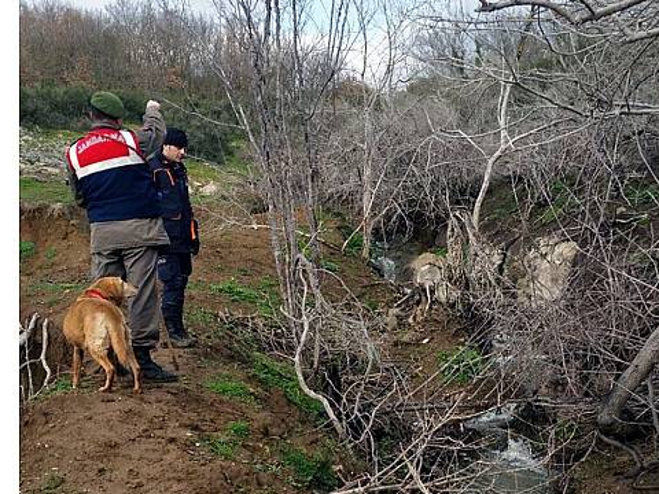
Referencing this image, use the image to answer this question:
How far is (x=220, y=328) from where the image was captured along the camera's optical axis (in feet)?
25.2

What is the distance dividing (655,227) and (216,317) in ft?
16.4

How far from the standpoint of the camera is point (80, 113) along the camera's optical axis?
662 inches

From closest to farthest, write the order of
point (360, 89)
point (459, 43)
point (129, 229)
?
point (129, 229), point (459, 43), point (360, 89)

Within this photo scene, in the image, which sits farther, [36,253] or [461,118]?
[461,118]

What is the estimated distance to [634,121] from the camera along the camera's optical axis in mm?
7181

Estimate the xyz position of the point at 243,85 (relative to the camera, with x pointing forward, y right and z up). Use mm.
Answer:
(6510, -679, 1277)

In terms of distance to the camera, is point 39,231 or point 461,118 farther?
point 461,118

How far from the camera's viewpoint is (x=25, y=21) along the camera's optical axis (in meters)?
11.7

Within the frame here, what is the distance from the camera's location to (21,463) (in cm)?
453

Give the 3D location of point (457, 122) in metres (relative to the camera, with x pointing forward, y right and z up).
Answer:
(15.07, 2.37, 2.29)

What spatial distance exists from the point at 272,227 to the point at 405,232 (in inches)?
346

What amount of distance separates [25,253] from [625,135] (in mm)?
7529

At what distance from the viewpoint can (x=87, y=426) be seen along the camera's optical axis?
16.0 feet

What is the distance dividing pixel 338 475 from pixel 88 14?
10.6 m

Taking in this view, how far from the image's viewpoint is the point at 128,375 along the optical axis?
18.4 feet

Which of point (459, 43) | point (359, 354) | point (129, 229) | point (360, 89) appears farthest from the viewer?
point (360, 89)

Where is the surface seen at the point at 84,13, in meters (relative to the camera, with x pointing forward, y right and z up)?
(13.94, -4.14, 3.95)

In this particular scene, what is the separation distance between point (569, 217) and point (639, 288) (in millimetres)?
3898

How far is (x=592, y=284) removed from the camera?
723 cm

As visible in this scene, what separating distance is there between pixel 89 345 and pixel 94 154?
1.18m

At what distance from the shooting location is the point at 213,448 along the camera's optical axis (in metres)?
4.99
